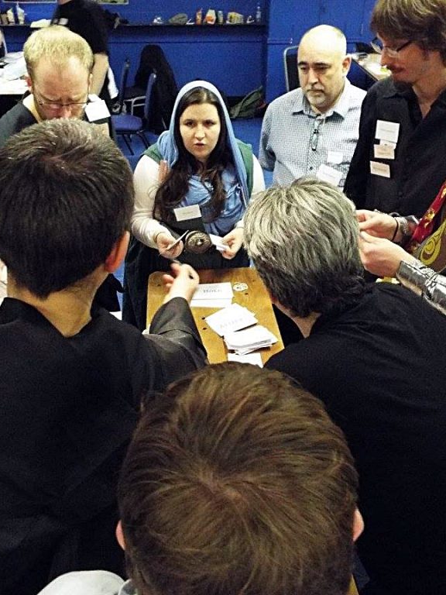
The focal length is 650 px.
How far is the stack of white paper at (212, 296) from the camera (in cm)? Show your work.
Edges: (192, 298), (233, 296)
Real size ≈ 17.3 cm
Size in pixels = sqrt((233 - 192)^2 + (298 - 296)^2) = 41 px
Distance = focal length * real size / size in pixels = 650 * 17.3 / 41 = 274.3 cm
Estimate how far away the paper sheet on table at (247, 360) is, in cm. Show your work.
Edges: (227, 354), (262, 360)
Real size ≈ 12.8 cm
Size in pixels = sqrt((262 - 227)^2 + (360 - 354)^2) = 36 px
Distance = focal length * real size / size in pixels = 650 * 12.8 / 36 = 231.1 cm
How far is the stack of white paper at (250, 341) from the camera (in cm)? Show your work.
Edges: (226, 348), (272, 333)
Real size ≈ 17.7 cm
Size in pixels = sqrt((272 - 226)^2 + (348 - 333)^2) = 48 px
Distance = focal length * real size / size in pixels = 650 * 17.7 / 48 = 239.7 cm
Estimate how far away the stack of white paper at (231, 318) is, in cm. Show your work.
Edges: (212, 330), (251, 311)
Real size ≈ 16.6 cm
Size in pixels = sqrt((251 - 212)^2 + (330 - 311)^2) = 43 px
Distance = focal length * real size / size in pixels = 650 * 16.6 / 43 = 250.9 cm
